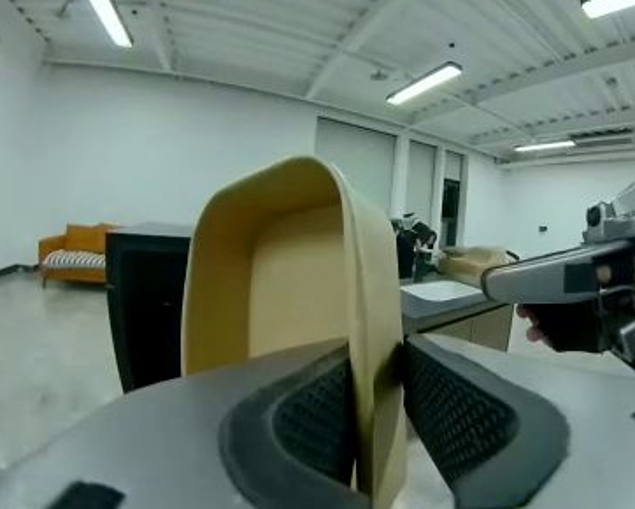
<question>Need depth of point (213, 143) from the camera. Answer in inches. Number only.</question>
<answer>136.4</answer>
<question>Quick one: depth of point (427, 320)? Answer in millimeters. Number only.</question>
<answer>1001</answer>
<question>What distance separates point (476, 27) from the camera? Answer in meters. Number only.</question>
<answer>1.555</answer>
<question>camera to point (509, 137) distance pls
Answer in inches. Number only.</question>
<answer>142.2</answer>
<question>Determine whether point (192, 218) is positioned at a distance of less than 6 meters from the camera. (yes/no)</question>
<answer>Yes.</answer>
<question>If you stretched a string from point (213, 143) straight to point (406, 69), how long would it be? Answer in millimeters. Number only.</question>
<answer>2739</answer>
